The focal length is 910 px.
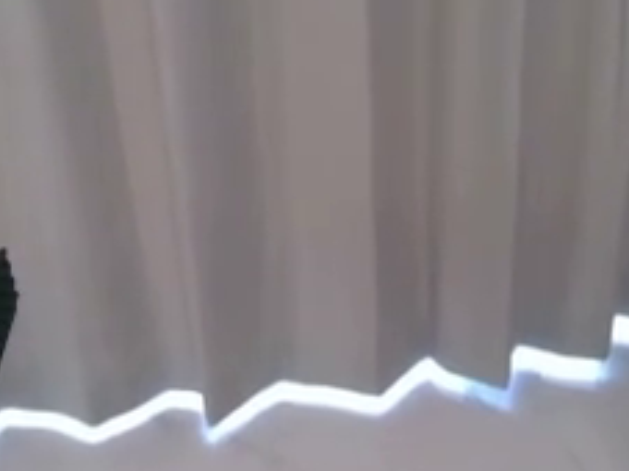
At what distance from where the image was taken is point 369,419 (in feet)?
4.445

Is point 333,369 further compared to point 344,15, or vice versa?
point 333,369

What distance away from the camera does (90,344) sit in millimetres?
1353

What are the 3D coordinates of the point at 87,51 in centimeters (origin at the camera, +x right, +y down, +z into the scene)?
(-29.6, -23.7, 117.7)

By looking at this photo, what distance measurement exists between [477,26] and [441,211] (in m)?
0.288

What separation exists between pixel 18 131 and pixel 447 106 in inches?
23.33

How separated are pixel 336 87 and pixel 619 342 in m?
0.676

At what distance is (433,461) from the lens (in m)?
1.264

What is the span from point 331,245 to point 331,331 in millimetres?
155

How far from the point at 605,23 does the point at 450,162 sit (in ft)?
0.914

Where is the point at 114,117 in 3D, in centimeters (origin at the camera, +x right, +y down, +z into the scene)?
(-27.3, -15.8, 123.5)

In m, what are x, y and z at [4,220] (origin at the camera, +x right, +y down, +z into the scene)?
(-0.442, -0.019, 1.266)

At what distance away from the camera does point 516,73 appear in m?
1.250

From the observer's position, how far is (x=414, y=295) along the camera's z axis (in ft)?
4.705

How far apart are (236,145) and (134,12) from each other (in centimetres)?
22.4

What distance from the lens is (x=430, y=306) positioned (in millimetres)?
1460

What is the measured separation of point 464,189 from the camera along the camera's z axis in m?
1.350

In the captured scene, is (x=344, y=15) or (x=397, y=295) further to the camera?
(x=397, y=295)

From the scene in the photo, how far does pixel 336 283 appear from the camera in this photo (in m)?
1.386

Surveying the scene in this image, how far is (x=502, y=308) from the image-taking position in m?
1.404
